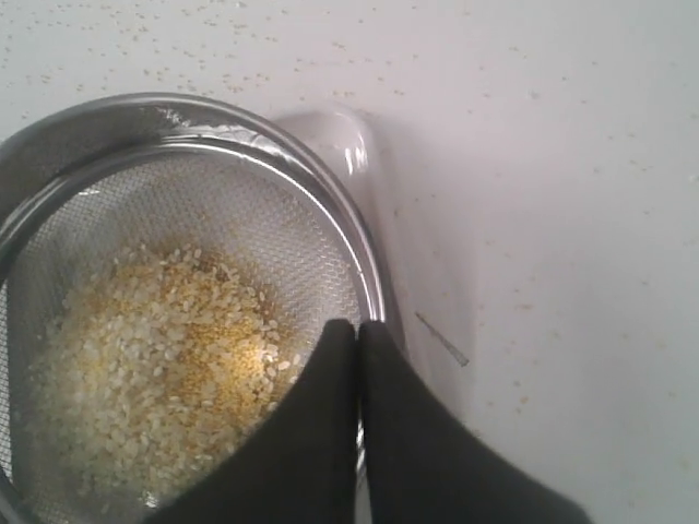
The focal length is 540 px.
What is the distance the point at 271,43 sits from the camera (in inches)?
11.75

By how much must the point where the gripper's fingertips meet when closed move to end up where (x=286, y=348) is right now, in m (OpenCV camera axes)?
(-0.028, 0.019, 0.127)

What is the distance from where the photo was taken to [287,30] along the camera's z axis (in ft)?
0.983

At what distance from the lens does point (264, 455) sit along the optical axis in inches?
2.87

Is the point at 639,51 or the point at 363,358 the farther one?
the point at 639,51

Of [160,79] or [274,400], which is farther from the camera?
[160,79]

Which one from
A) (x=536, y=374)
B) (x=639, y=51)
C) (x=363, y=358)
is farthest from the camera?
(x=639, y=51)

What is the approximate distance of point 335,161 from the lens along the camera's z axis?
0.878 ft

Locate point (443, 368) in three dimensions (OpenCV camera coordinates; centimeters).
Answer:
(4.3, 5.8, 24.0)

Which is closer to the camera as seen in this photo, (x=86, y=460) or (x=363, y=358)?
(x=363, y=358)

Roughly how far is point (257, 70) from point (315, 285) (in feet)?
0.416

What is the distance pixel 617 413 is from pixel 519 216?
93mm

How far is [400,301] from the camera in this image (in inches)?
9.86

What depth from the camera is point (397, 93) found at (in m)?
0.280

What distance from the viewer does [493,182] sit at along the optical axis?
0.260m

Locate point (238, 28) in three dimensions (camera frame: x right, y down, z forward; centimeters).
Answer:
(-6.2, -11.8, 30.4)

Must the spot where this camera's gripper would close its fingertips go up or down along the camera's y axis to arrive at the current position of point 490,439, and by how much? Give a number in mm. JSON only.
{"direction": "down", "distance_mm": 53}

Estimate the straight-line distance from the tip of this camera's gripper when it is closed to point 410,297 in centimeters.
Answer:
13.4

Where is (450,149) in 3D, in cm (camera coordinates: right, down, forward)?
(5.1, -4.4, 26.8)

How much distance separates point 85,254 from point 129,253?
22mm

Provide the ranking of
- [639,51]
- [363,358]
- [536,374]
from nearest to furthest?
1. [363,358]
2. [536,374]
3. [639,51]

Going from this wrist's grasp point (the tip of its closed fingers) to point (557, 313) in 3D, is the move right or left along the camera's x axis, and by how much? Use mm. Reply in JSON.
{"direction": "right", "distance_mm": 93}

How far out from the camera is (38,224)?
0.883 ft

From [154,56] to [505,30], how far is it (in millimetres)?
192

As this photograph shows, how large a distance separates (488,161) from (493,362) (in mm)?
96

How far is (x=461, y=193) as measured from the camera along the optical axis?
0.856ft

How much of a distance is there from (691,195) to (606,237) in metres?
0.043
